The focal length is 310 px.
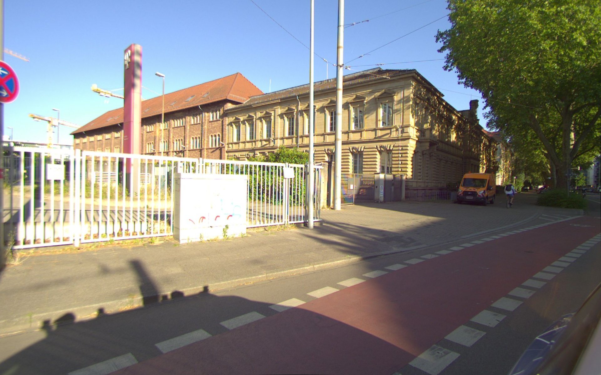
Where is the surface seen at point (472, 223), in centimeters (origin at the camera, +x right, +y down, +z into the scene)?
(689, 151, 1219)

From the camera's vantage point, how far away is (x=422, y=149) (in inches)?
1078

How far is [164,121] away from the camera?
5077cm

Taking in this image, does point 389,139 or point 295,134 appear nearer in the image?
point 389,139

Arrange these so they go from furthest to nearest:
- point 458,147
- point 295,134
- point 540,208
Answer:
1. point 458,147
2. point 295,134
3. point 540,208

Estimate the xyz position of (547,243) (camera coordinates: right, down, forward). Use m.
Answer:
(6.71, 1.53, 8.31)

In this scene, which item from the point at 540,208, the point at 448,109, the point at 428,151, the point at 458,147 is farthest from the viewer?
the point at 458,147

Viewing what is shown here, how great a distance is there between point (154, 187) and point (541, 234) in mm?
11469

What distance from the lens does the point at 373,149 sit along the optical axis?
27.5 meters

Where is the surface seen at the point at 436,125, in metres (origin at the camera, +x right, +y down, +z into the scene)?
(14.02, -5.59, 31.04)

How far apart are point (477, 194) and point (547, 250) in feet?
57.0

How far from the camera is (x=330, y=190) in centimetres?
1671

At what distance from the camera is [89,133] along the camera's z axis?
70.5 meters

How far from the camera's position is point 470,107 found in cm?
4237

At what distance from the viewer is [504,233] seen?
999 cm

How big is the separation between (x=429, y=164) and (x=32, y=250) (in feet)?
96.4

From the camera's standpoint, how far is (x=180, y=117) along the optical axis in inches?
1879

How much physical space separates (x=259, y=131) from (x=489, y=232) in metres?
29.7

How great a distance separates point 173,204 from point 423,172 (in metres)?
24.8

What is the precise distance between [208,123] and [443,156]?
30.3 meters

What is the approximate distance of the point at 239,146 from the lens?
3912 cm

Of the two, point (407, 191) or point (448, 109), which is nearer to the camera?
point (407, 191)

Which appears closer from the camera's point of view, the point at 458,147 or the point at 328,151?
the point at 328,151
